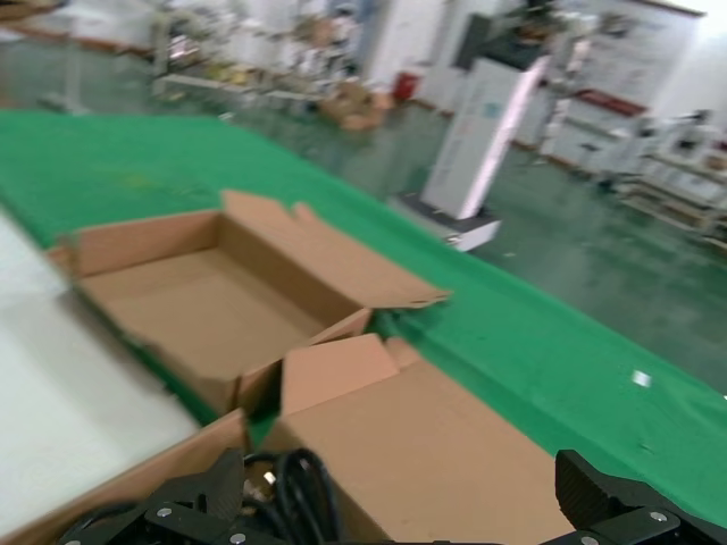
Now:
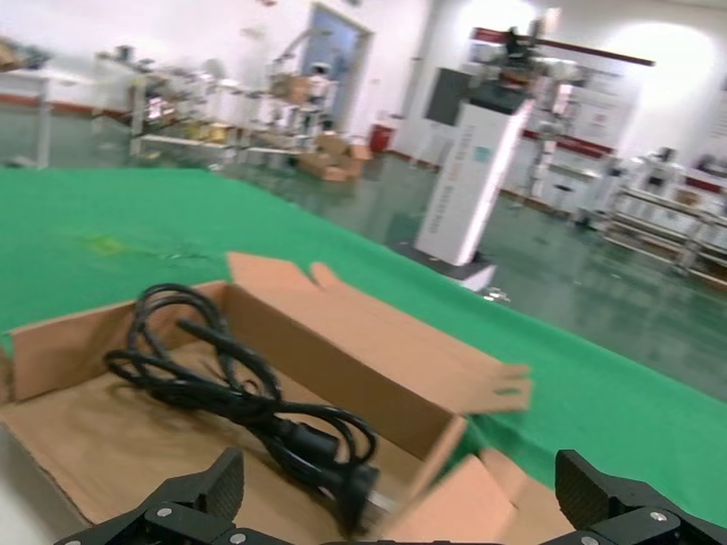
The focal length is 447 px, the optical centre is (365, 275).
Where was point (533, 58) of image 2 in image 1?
[551, 13]
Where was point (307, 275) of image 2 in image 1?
[288, 211]
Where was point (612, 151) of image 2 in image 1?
[646, 110]
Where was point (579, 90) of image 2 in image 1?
[617, 42]
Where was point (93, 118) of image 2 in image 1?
[118, 56]
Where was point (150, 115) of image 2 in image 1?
[173, 54]
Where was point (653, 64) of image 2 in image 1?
[702, 15]
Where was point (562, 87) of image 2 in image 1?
[578, 45]
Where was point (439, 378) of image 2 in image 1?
[370, 290]
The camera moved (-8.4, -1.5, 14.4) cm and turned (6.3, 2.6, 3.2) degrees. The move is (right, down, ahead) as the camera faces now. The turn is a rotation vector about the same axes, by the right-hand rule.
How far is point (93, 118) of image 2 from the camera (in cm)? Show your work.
In image 1: (118, 56)
Lens distortion: small
Corrected for the turn = (118, 56) rotated by (-6.3, -2.6, -3.2) degrees = (92, 123)
Shift in y = 123 - 118 = 5 px, too small to triangulate
Estimated depth ~ 463.8 cm
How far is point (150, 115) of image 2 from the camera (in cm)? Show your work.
In image 1: (173, 54)
Lens distortion: small
Corrected for the turn = (173, 54) rotated by (-6.3, -2.6, -3.2) degrees = (147, 119)
Shift in y = 119 - 115 = 4 px, too small to triangulate
Estimated depth ~ 435.5 cm
